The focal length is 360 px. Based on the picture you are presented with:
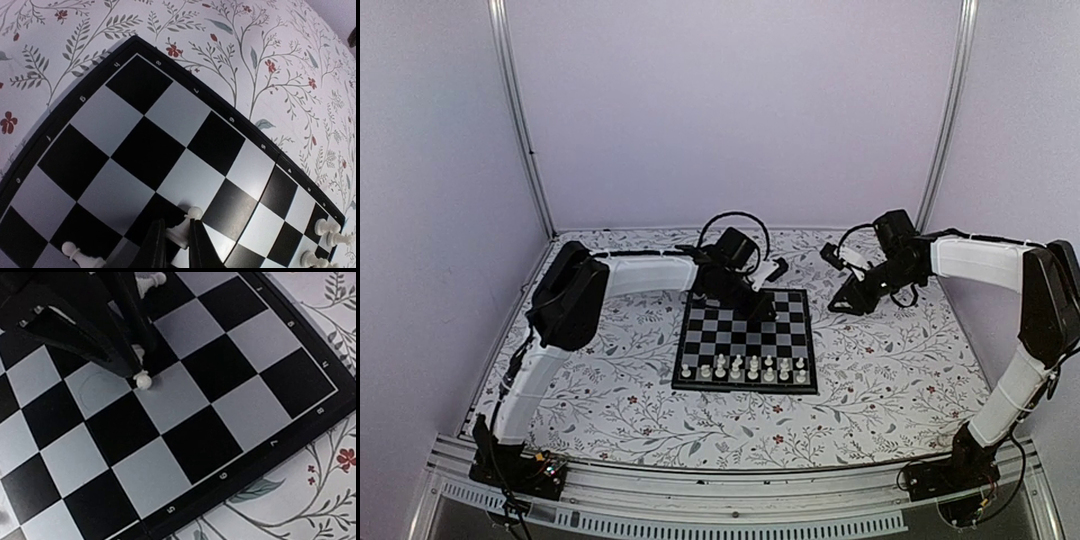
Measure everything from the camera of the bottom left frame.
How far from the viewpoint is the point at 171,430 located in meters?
0.19

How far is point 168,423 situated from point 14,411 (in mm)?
98

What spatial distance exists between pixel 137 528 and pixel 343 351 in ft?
0.54

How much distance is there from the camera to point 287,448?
182 millimetres

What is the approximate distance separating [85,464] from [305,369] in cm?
13.2

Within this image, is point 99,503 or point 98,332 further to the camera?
point 99,503

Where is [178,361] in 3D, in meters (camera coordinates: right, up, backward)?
(0.000, 0.025, -0.206)

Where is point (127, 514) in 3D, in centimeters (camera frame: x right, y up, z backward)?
(-2.6, -5.6, -18.1)

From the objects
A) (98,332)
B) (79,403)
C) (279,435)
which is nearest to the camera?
(98,332)

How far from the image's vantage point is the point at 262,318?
0.684 ft

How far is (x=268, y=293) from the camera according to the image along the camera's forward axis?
0.21 meters

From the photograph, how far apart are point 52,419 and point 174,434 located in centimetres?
7.3

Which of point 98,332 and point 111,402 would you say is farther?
point 111,402

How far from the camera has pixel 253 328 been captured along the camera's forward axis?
0.679ft

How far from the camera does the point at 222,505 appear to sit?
0.630 feet

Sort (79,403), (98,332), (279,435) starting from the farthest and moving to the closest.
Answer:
1. (79,403)
2. (279,435)
3. (98,332)

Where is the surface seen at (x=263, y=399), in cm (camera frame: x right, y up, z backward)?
(4.6, 0.4, -19.2)

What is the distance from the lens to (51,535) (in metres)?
0.18

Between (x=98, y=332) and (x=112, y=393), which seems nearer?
(x=98, y=332)

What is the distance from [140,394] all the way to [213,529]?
8.5 centimetres

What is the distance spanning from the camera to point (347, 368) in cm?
20.9

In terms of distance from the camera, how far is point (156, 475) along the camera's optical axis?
18.6 cm

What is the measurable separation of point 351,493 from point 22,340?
0.23 meters
